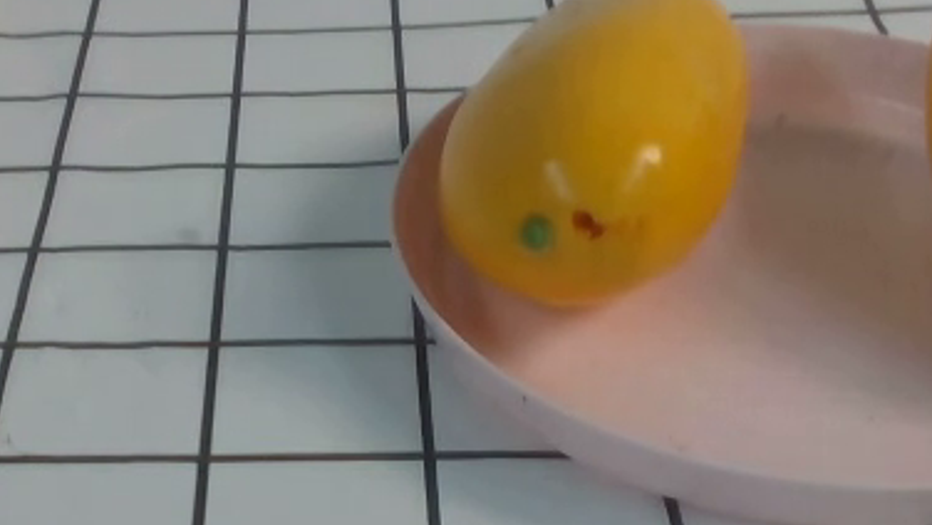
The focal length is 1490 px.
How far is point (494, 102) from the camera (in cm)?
31.7
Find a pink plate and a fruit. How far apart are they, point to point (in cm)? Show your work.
Pink plate: pixel (821, 375), depth ≈ 32.8 cm
Fruit: pixel (591, 157), depth ≈ 29.8 cm
Difference in the image plane ≈ 7.0 cm
Depth difference = 32.8 - 29.8 = 3.0 cm
Total distance = sqrt(difference in the image plane^2 + depth difference^2) = sqrt(7.0^2 + 3.0^2) = 7.6 cm
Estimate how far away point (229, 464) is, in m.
0.32
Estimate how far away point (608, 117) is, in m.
0.30
